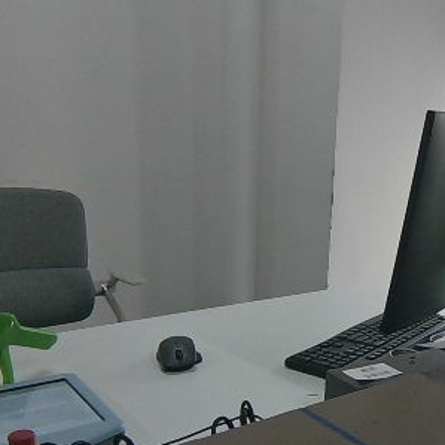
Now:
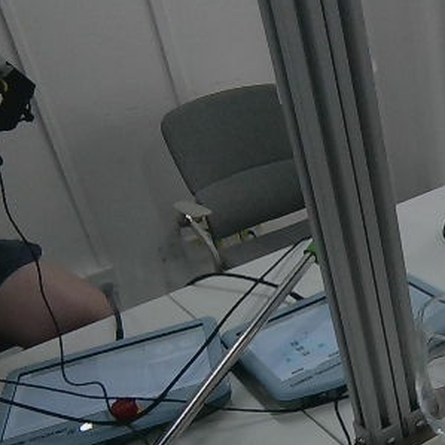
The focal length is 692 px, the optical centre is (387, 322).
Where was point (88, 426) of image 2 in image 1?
out of view
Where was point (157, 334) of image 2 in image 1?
out of view
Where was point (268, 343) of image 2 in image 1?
out of view
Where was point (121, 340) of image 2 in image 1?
out of view
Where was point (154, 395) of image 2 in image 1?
out of view
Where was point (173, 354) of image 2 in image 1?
out of view
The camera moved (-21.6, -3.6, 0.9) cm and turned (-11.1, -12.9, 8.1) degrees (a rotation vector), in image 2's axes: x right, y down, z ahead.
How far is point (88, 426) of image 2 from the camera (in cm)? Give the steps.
Match in image 1: out of view, so can't triangulate
Estimated depth ≈ 85.6 cm
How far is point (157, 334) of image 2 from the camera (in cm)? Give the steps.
Match in image 1: out of view, so can't triangulate
Estimated depth ≈ 103.1 cm
